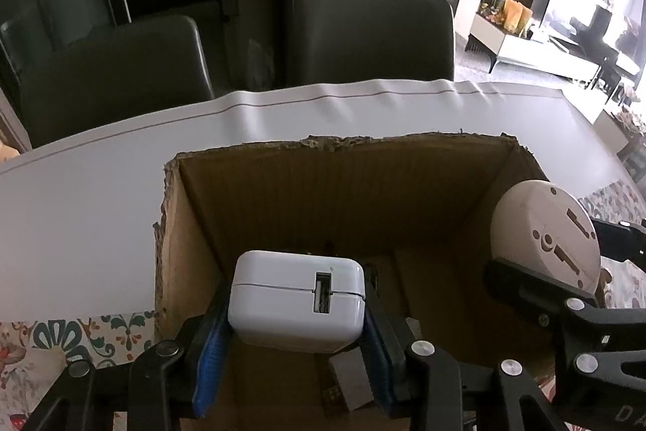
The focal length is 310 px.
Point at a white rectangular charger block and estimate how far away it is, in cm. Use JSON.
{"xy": [296, 302], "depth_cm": 9.1}
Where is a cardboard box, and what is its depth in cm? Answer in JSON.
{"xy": [407, 205], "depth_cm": 21.5}
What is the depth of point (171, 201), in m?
0.14
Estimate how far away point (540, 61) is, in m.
1.83
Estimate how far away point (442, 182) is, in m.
0.20
